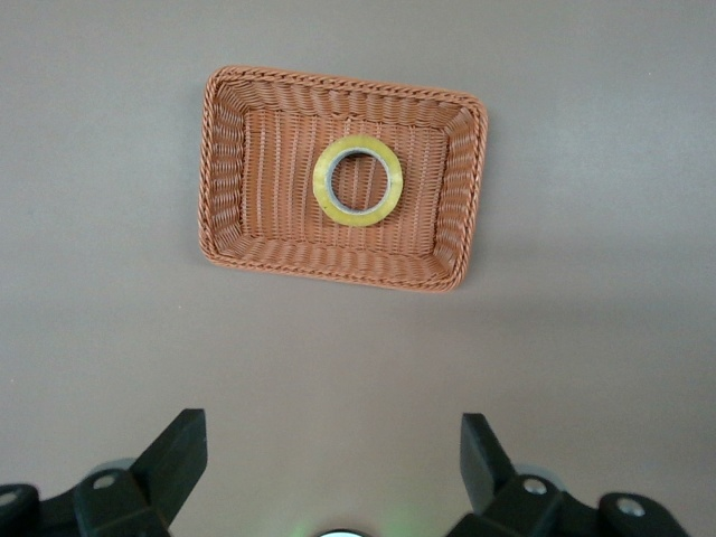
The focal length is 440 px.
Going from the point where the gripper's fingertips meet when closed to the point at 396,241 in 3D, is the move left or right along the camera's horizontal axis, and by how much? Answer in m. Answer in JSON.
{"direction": "right", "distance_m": 0.059}

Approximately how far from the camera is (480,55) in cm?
56.4

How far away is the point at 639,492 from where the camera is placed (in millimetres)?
674

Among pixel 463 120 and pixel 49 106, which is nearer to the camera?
pixel 463 120

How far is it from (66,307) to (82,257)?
81 millimetres

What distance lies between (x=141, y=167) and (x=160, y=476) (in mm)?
582

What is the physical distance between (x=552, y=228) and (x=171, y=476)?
588 mm

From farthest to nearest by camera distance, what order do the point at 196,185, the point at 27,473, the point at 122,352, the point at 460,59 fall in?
1. the point at 27,473
2. the point at 122,352
3. the point at 196,185
4. the point at 460,59

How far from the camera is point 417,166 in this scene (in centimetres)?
58.3

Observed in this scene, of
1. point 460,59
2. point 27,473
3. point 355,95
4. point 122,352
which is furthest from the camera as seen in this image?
point 27,473

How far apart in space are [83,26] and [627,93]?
72.5cm

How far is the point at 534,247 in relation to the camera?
608 mm

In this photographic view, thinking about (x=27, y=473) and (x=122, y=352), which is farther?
(x=27, y=473)

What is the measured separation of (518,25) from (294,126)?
12.55 inches

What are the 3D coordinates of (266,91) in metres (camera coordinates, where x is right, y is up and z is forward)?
(-0.118, 0.228, 0.540)

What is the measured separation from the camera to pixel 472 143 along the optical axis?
52.9 centimetres

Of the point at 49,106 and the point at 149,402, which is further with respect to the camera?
the point at 149,402

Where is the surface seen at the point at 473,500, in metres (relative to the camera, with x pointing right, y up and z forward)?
(0.035, -0.071, 0.135)

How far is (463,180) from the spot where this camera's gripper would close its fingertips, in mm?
444

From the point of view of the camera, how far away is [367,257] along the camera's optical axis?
0.60 meters

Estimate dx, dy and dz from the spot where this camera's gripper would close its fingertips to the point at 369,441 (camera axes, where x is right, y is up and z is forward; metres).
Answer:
(0.023, -0.198, 0.506)

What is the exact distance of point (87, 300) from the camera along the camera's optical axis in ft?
2.10

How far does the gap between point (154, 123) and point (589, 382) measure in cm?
72.5

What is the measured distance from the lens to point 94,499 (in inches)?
3.94

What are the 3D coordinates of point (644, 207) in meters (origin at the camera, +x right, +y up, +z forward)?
(0.392, 0.091, 0.594)

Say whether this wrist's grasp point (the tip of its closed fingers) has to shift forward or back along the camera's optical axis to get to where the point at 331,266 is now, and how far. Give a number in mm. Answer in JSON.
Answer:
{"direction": "forward", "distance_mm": 405}

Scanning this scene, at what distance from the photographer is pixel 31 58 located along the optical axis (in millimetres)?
578
